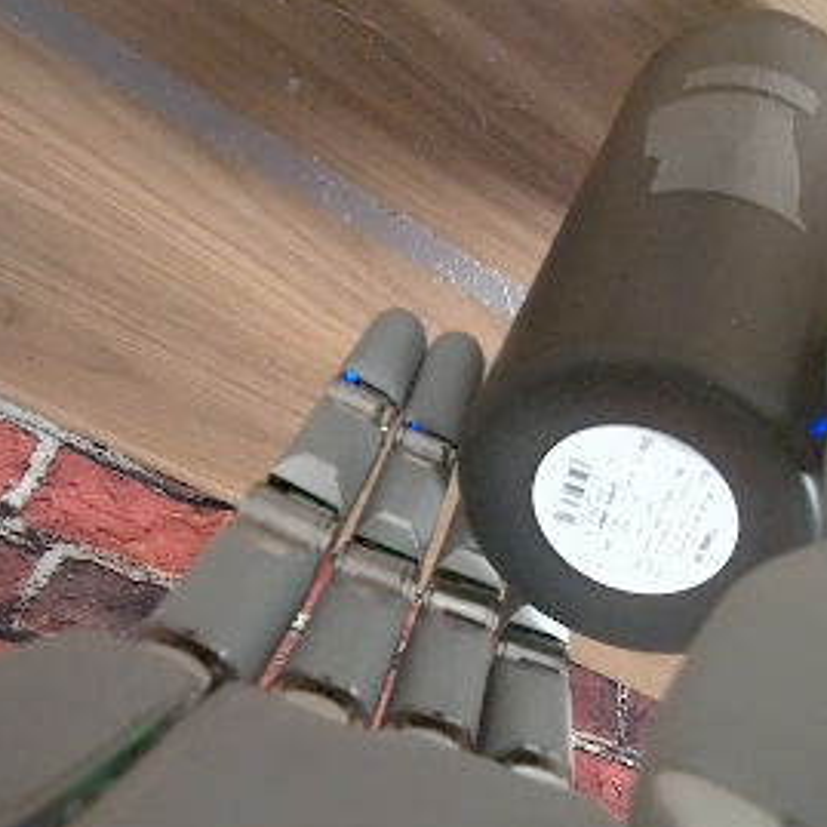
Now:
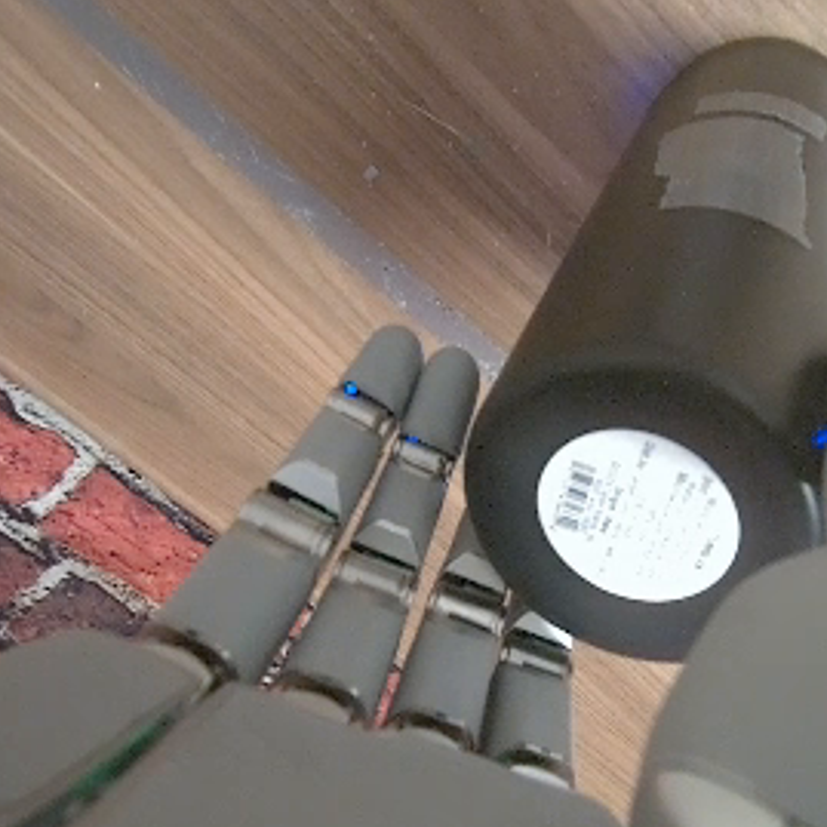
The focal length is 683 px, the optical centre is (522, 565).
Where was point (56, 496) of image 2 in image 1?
[29, 485]
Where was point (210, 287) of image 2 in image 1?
[145, 237]
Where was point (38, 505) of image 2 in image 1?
[14, 497]
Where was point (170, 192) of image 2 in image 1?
[84, 143]
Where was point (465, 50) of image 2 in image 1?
out of view
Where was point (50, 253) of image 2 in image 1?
out of view
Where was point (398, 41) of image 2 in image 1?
out of view
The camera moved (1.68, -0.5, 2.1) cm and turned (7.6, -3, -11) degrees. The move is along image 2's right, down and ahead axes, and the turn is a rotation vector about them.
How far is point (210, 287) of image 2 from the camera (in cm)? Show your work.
In image 1: (145, 237)
Lens distortion: small, but non-square pixels can throw off triangulation
Estimated depth ~ 35.4 cm
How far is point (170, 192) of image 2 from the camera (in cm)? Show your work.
In image 1: (84, 143)
Lens distortion: small, but non-square pixels can throw off triangulation
Estimated depth ~ 32.6 cm
